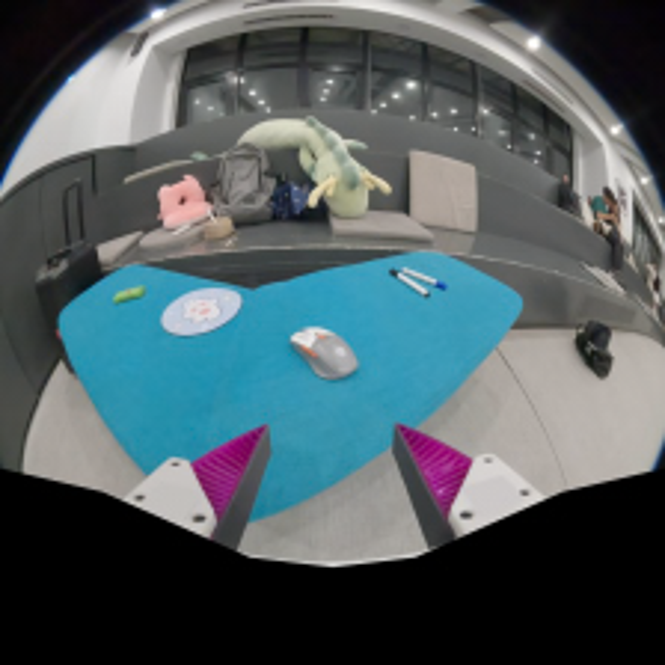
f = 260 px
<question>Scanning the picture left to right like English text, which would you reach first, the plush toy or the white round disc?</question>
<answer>the white round disc</answer>
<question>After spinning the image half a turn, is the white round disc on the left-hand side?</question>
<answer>no</answer>
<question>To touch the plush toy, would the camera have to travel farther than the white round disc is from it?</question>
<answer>yes</answer>
